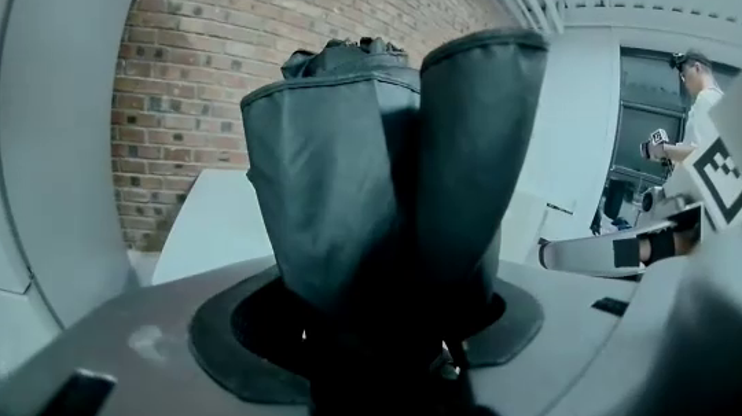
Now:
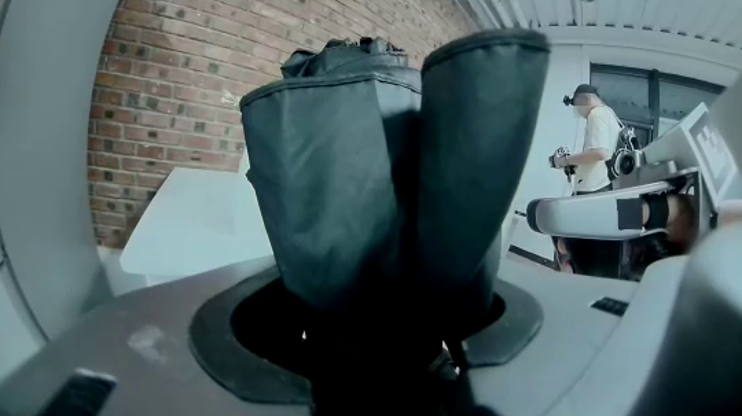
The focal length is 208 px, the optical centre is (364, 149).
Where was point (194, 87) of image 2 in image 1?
[218, 86]
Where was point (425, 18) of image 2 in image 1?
[450, 2]
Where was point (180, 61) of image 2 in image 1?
[201, 60]
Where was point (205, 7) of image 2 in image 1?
[223, 2]
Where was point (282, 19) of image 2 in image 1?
[304, 10]
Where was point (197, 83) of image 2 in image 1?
[220, 81]
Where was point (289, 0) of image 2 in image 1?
out of view
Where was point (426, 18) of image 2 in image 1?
[452, 2]
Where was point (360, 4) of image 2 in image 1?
out of view
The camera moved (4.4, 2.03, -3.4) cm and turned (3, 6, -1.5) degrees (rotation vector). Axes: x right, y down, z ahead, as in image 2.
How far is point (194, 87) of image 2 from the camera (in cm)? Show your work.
Same point in image 1: (218, 86)
Lens distortion: too large to triangulate
Estimated depth ≈ 63.7 cm
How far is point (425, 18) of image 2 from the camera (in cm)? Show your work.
Same point in image 1: (450, 2)
Lens distortion: too large to triangulate
Estimated depth ≈ 133.5 cm
